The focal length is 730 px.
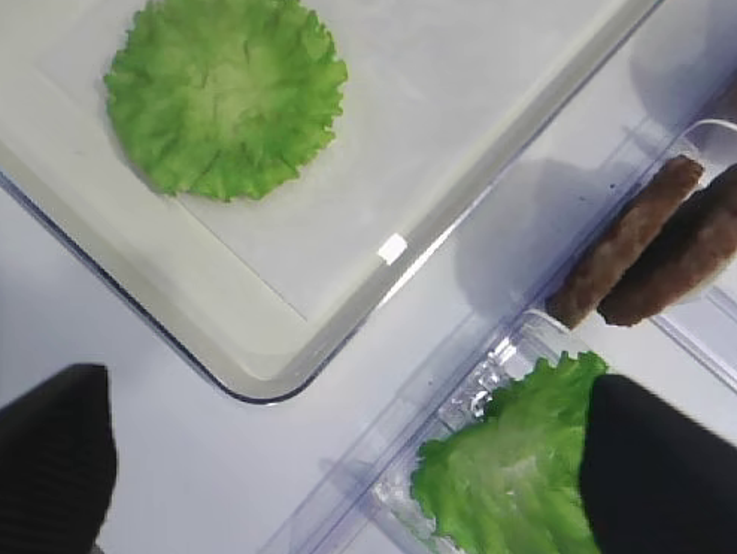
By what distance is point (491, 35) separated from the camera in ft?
1.250

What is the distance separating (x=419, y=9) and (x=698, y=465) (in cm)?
33.5

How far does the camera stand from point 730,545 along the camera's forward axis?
0.081m

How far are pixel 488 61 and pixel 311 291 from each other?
0.152 m

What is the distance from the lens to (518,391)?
0.334m

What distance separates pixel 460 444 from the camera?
1.076 feet

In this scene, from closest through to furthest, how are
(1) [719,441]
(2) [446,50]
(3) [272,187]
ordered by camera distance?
(1) [719,441] < (3) [272,187] < (2) [446,50]

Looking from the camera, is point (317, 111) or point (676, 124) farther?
point (676, 124)

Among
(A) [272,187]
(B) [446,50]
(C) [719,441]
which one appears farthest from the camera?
(B) [446,50]

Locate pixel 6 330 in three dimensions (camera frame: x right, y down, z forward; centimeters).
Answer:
(-17.9, 2.7, 36.2)

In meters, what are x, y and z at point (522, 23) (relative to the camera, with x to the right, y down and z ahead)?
(0.081, -0.133, 0.382)

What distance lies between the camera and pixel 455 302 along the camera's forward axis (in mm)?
367

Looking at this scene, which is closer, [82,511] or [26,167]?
[82,511]

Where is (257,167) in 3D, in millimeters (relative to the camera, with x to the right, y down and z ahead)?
(-54, -53, 354)

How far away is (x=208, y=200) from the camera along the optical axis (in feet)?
1.208

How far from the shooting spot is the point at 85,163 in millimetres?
371

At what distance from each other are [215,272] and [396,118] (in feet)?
0.399

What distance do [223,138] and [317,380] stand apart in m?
0.128

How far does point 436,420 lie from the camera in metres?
0.357

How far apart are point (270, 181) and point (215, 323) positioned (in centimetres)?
7.6

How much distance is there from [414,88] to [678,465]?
310mm

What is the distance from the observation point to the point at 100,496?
0.381ft

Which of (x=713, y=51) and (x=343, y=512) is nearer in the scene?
(x=343, y=512)
